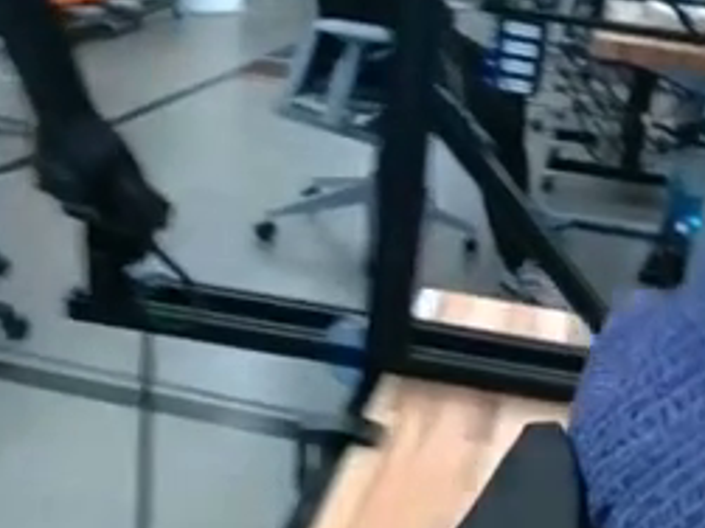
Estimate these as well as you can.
point (332, 26) z distance from camera - 2.66 meters.
depth to point (209, 436) - 1.86 meters.
range point (290, 279) to point (344, 66) - 0.64 meters.
point (189, 453) depth estimate - 1.80 meters.
point-to-point distance point (453, 262)–point (209, 436) - 1.15 meters.
point (189, 453)–point (223, 167) distance - 1.80 meters.
larger camera distance point (223, 167) or point (453, 262) - Point (223, 167).
